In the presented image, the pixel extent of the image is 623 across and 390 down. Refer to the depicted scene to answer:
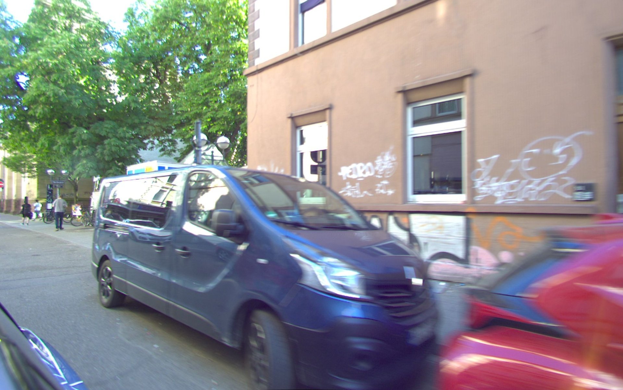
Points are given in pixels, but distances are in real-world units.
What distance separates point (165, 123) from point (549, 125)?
61.4ft

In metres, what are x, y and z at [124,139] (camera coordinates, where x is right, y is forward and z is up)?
(-9.62, 17.13, 2.80)

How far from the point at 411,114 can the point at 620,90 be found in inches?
115

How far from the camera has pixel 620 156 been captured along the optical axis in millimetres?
4312

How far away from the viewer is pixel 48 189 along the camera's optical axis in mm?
25254

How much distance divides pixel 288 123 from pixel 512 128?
485cm

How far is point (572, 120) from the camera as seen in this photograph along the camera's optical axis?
4.59m

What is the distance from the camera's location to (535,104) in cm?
484

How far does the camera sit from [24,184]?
33.9m

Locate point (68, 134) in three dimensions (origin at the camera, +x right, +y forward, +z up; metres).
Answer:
(-12.58, 17.13, 3.06)

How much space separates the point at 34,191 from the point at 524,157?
119 feet

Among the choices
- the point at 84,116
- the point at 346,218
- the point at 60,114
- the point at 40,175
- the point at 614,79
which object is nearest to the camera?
the point at 346,218

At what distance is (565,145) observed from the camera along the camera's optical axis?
4602mm

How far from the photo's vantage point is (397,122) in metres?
6.28

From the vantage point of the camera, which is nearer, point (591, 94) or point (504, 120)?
point (591, 94)

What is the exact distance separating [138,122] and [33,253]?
29.1 feet

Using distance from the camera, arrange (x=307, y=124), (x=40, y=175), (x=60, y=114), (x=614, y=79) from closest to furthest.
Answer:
(x=614, y=79) → (x=307, y=124) → (x=60, y=114) → (x=40, y=175)

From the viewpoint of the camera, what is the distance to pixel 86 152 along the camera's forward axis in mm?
14802

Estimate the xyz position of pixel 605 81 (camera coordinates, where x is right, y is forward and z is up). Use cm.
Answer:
(401, 434, 146)

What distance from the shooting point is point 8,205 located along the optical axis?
127ft

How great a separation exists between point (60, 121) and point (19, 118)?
5.74 feet

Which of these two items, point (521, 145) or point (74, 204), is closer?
point (521, 145)

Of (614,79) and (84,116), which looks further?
(84,116)
